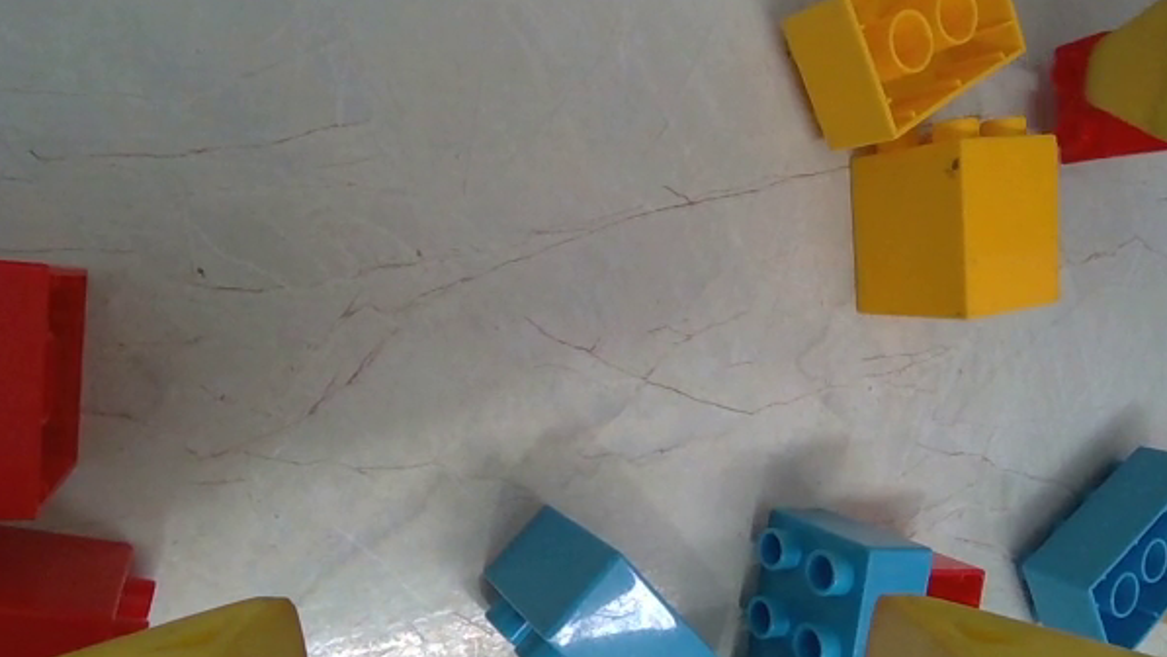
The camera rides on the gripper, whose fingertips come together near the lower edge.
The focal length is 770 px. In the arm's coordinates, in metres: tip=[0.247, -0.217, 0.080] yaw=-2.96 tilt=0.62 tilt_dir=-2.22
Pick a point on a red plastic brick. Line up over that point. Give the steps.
Red plastic brick: pixel (22, 307)
Spot straight below the gripper: (430, 519)
Error right in the picture ≈ -0.059 m
Error up in the picture ≈ 0.041 m
Picture right, in the arm's axes = (cos(yaw), sin(yaw)) = (cos(-2.96), sin(-2.96)) = (-0.984, -0.181)
Picture up, in the arm's axes = (-sin(yaw), cos(yaw)) = (0.181, -0.984)
Move = error right × picture right + error up × picture up = -0.059 × (-0.984, -0.181) + 0.041 × (0.181, -0.984) = (0.065, -0.030) m
Goal = tip + move = (0.247, -0.217) + (0.065, -0.030) = (0.312, -0.247) m
Distance to move = √(0.065² + (-0.030)²) = 0.072 m
Already lined up (within 0.02 m)? 0.072 ≥ 0.02, so no
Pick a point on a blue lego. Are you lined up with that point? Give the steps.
Blue lego: pixel (585, 620)
Spot straight below the gripper: (430, 519)
Error right in the picture ≈ 0.017 m
Error up in the picture ≈ -0.011 m
Picture right, in the arm's axes = (cos(yaw), sin(yaw)) = (cos(-2.96), sin(-2.96)) = (-0.984, -0.181)
Picture up, in the arm's axes = (-sin(yaw), cos(yaw)) = (0.181, -0.984)
Move = error right × picture right + error up × picture up = 0.017 × (-0.984, -0.181) + (-0.011) × (0.181, -0.984) = (-0.019, 0.008) m
Goal = tip + move = (0.247, -0.217) + (-0.019, 0.008) = (0.228, -0.209) m
Distance to move = √((-0.019)² + 0.008²) = 0.021 m
Lined up (within 0.02 m)? 0.021 ≥ 0.02, so no
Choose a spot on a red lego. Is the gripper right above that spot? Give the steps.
Red lego: pixel (47, 595)
Spot straight below the gripper: (430, 519)
Error right in the picture ≈ -0.059 m
Error up in the picture ≈ 0.003 m
Picture right, in the arm's axes = (cos(yaw), sin(yaw)) = (cos(-2.96), sin(-2.96)) = (-0.984, -0.181)
Picture up, in the arm's axes = (-sin(yaw), cos(yaw)) = (0.181, -0.984)
Move = error right × picture right + error up × picture up = -0.059 × (-0.984, -0.181) + 0.003 × (0.181, -0.984) = (0.059, 0.008) m
Goal = tip + move = (0.247, -0.217) + (0.059, 0.008) = (0.306, -0.209) m
Distance to move = √(0.059² + 0.008²) = 0.060 m
Lined up (within 0.02 m)? 0.060 ≥ 0.02, so no
